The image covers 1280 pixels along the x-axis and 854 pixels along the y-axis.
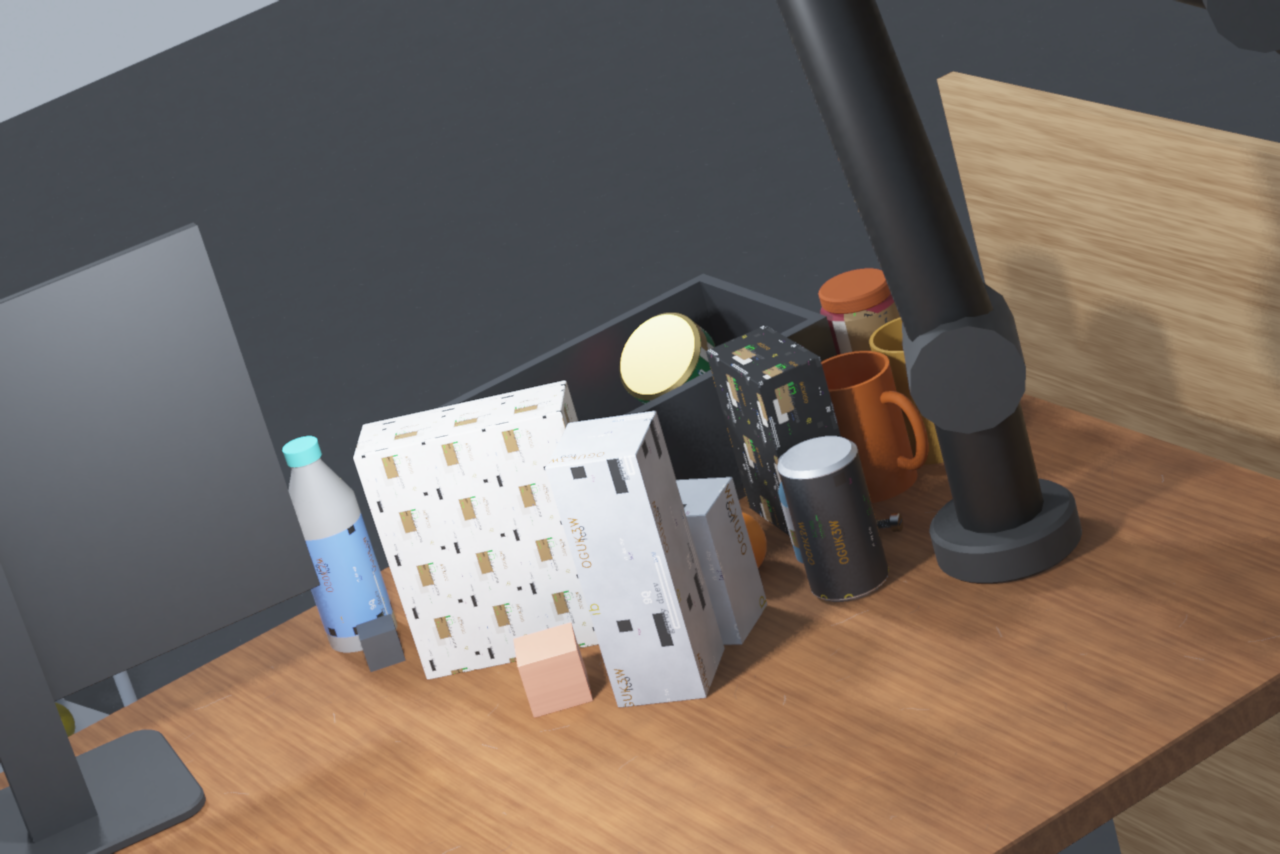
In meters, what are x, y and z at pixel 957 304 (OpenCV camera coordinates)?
(0.247, -0.095, 2.580)

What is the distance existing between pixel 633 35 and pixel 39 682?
164.86 inches

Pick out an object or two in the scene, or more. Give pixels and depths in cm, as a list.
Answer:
- can (664,356): 293.4 cm
- cube (380,642): 279.6 cm

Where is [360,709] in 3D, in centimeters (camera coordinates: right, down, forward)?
(-23.2, 23.4, 274.9)

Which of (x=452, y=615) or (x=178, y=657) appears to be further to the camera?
(x=178, y=657)

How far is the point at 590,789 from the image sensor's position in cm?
253.5

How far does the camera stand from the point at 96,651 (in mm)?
2670

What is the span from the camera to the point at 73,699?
15.222 ft

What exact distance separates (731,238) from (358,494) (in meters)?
0.89

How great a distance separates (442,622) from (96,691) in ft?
6.58

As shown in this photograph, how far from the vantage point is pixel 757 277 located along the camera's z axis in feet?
17.61

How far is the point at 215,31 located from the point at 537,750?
5.09 meters

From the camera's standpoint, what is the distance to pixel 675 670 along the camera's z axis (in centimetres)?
260.9

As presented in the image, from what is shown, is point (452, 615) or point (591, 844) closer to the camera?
point (591, 844)

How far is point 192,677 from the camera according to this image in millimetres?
2883

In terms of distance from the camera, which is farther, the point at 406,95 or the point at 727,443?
the point at 406,95

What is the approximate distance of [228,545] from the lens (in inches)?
105.87

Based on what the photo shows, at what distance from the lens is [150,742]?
2772mm
